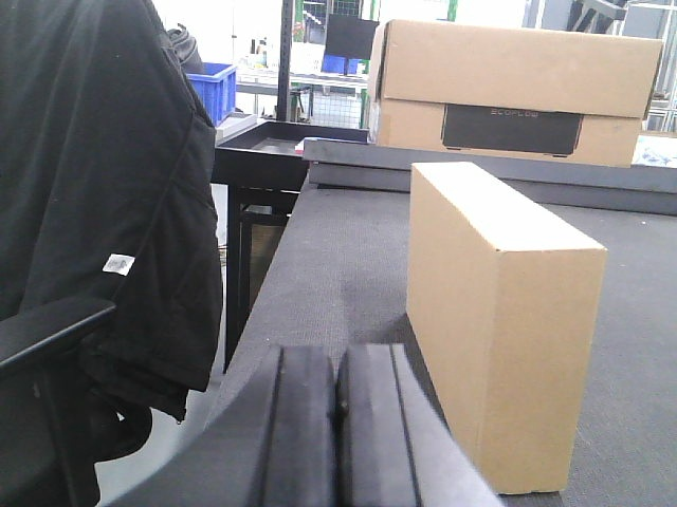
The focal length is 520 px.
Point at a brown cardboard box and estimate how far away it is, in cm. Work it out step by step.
Location: (542, 94)
Endpoints: (369, 80), (647, 103)
Size in the image = √((647 - 369)² + (103 - 80)²) = 279 px
Actual size ≈ 48.6 cm
Distance = focal length × actual size / size in the image = 520 × 48.6 / 279 = 90.6 cm
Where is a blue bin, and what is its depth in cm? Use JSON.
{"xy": [215, 87], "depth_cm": 157.2}
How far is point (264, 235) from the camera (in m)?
1.494
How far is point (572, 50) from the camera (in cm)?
88.9
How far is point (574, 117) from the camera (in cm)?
93.0
